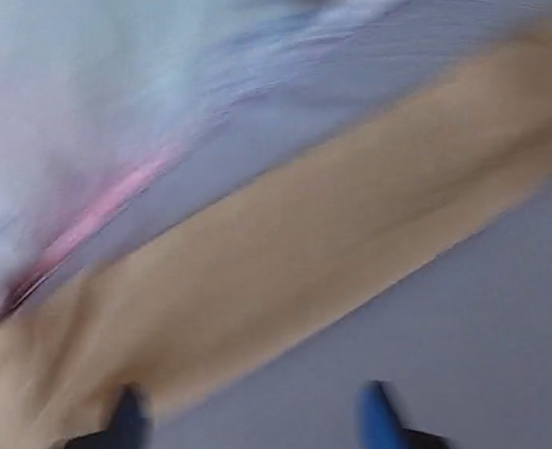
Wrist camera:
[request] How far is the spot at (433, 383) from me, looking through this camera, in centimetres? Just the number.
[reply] 16.8
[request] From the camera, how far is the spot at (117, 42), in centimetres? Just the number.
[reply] 33.2
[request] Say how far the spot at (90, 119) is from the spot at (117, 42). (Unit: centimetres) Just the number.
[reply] 6.3
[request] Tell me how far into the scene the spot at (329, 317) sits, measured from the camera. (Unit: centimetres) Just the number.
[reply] 21.5
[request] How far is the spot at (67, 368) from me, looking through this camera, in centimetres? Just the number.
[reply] 28.9
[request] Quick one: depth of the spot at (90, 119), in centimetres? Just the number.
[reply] 35.2
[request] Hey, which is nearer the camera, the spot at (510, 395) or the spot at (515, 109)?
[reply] spot at (510, 395)
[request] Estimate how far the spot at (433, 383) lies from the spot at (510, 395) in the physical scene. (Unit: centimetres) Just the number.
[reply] 3.0
